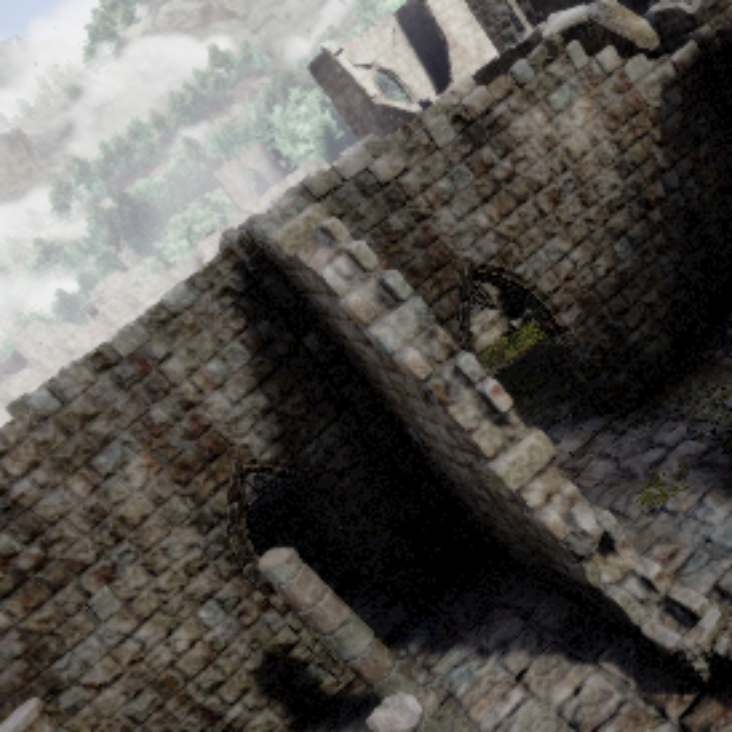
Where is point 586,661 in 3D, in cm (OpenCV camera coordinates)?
(300, 398, 1098)

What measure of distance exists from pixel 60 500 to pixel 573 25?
14795 millimetres

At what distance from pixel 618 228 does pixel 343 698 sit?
1002 cm

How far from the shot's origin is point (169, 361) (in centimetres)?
1445

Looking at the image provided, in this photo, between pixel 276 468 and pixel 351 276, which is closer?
pixel 351 276

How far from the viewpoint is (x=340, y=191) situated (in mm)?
14953

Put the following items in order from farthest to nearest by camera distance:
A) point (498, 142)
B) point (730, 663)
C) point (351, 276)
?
1. point (498, 142)
2. point (351, 276)
3. point (730, 663)

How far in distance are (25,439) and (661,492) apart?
384 inches

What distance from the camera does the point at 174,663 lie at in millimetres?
14633

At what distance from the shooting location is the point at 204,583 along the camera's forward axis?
14.7 m

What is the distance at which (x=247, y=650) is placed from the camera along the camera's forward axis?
14.9 metres

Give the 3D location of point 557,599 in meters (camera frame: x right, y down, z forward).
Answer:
(2.97, 3.59, 12.63)

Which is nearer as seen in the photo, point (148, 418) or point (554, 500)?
point (554, 500)

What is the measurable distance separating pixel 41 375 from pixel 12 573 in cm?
4970

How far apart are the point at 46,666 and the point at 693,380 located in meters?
11.9

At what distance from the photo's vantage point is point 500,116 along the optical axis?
611 inches

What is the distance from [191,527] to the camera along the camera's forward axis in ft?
48.0

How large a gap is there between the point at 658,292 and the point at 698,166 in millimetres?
2673

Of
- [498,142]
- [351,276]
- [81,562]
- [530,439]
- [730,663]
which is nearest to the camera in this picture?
[730,663]

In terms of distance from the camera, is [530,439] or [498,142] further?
[498,142]

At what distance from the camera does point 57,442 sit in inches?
557

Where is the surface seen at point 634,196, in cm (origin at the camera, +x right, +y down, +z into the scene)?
(531, -332, 1620)

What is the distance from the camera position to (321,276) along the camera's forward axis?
10.9 metres
